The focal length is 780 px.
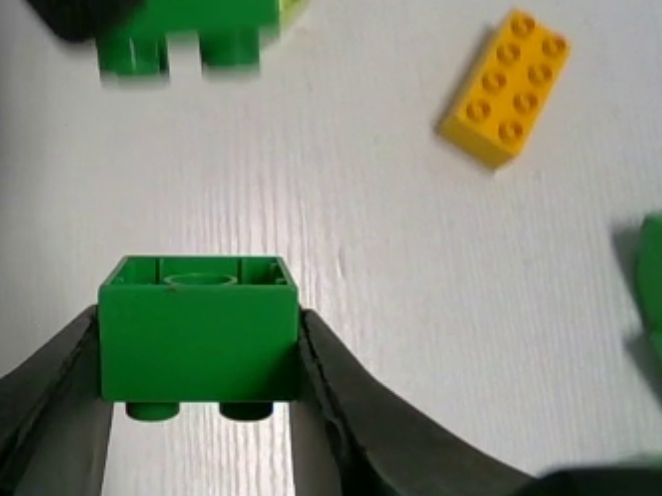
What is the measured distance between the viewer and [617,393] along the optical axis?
1.129ft

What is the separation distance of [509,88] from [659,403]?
0.148m

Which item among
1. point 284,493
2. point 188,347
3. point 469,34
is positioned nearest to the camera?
point 188,347

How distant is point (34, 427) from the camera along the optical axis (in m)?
0.087

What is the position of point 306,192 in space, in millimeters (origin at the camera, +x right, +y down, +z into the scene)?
(-11, -23, 323)

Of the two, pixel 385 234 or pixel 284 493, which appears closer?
pixel 284 493

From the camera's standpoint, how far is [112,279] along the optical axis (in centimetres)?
12.8

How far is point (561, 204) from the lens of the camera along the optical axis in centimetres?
35.8

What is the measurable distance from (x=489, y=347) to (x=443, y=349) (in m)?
0.020

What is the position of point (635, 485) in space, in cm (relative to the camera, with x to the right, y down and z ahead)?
(1.3, 1.0, 3.6)

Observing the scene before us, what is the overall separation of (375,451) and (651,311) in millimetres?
299

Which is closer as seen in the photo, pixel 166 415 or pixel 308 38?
pixel 166 415

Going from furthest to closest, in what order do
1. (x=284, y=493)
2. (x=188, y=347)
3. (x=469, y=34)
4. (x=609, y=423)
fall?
(x=469, y=34) > (x=609, y=423) > (x=284, y=493) > (x=188, y=347)

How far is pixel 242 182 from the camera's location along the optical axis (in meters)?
0.316

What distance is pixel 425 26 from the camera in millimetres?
360

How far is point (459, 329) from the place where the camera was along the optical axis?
1.081 feet

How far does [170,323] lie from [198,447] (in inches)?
6.95

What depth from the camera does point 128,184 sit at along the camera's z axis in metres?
0.301

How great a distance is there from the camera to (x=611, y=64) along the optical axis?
1.263 ft

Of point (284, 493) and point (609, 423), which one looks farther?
point (609, 423)

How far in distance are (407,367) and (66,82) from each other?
0.585ft

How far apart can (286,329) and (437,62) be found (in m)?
0.256

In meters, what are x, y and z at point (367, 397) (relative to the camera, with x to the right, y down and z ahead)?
(0.005, 0.019, 0.102)
